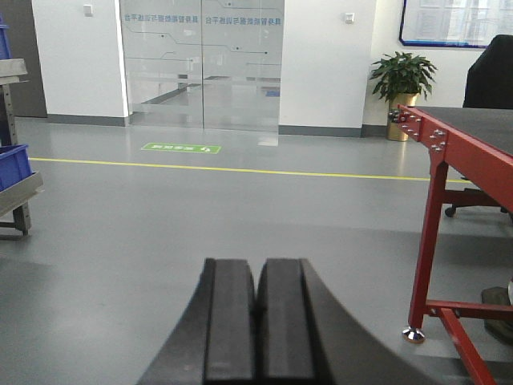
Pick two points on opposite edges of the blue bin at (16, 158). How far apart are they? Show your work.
Real span ≈ 17.0 cm
Edge pixels: (16, 145), (16, 183)
Span in the image = 183 - 145 = 38 px
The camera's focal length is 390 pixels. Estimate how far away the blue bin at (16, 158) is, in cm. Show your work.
Distance from the camera = focal length * real span / span in the image = 390 * 17.0 / 38 = 174.5 cm
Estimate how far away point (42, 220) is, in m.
2.270
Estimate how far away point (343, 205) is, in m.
2.573
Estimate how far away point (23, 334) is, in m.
1.409
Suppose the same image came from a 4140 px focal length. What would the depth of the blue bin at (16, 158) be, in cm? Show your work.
Distance from the camera = focal length * real span / span in the image = 4140 * 17.0 / 38 = 1852.1 cm
